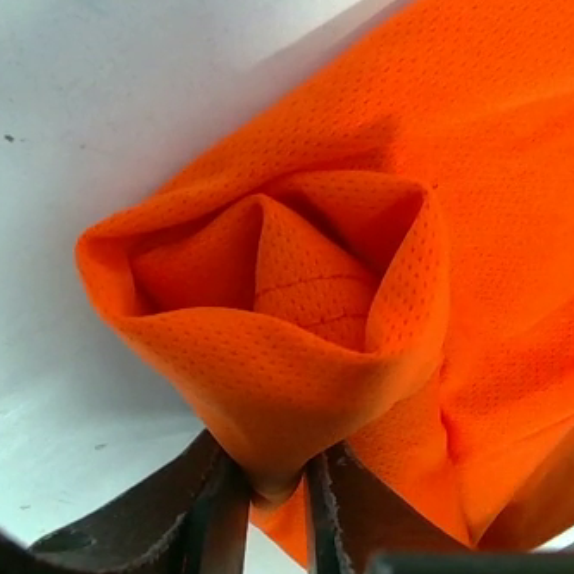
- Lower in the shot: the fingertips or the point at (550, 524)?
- the point at (550, 524)
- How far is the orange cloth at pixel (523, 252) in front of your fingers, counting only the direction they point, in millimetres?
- 22 millimetres
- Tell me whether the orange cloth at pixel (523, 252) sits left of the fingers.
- no
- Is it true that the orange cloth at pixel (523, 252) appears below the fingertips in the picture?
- no
